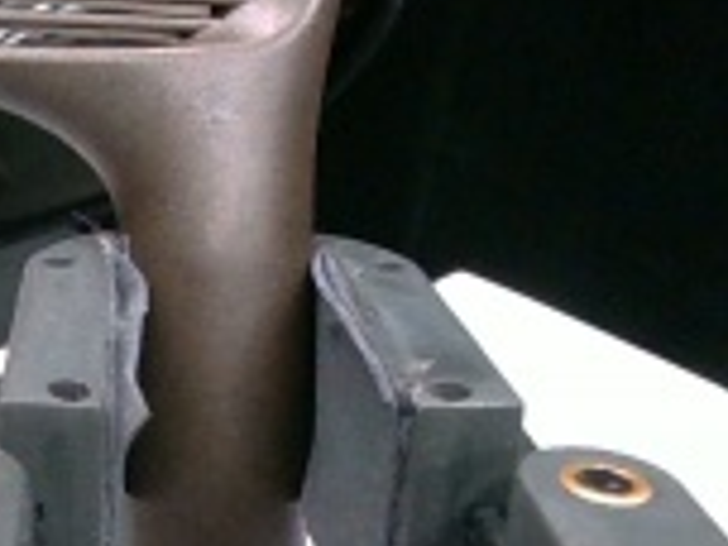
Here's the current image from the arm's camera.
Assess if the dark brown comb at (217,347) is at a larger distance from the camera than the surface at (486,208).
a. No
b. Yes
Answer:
a
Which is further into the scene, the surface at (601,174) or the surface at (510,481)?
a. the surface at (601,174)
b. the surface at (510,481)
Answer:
a
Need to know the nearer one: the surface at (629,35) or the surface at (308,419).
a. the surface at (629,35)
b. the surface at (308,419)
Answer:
b
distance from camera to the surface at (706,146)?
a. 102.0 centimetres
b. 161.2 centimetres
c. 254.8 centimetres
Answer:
a
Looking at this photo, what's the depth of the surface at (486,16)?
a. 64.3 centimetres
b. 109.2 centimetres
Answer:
b
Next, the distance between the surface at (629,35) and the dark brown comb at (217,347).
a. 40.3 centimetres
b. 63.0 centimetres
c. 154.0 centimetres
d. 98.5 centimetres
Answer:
d
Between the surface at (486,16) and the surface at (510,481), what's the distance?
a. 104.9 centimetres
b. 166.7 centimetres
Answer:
a
